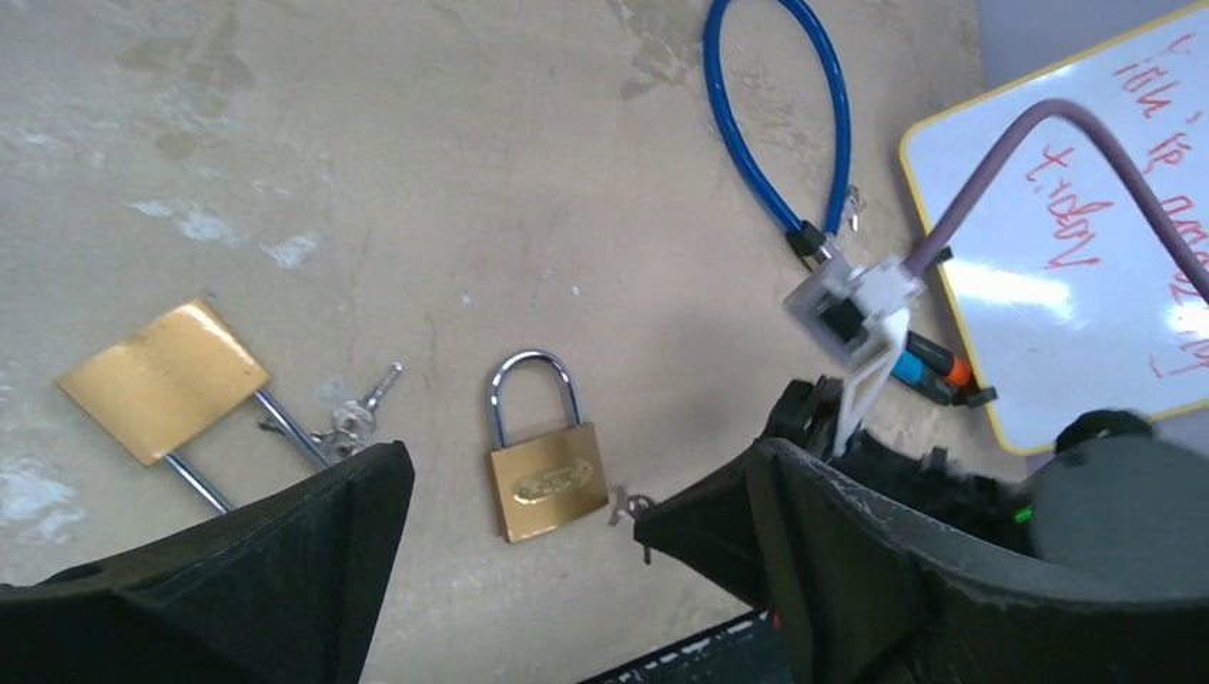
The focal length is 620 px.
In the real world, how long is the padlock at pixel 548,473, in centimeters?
10.0 cm
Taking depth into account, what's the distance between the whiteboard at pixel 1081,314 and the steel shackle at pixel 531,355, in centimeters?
54.4 cm
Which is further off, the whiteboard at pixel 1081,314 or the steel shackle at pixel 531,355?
the whiteboard
